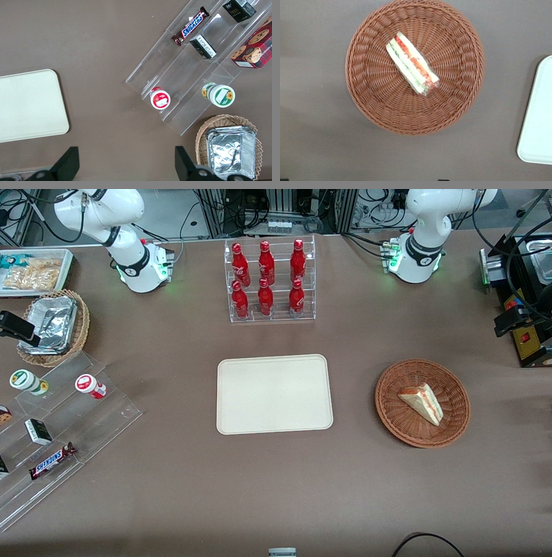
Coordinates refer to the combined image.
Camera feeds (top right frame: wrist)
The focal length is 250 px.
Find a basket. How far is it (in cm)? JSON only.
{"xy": [369, 93], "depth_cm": 58.2}
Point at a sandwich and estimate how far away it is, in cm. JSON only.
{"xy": [412, 64], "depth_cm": 48.3}
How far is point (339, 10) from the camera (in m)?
0.558
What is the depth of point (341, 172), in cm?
66.5
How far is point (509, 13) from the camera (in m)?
0.539
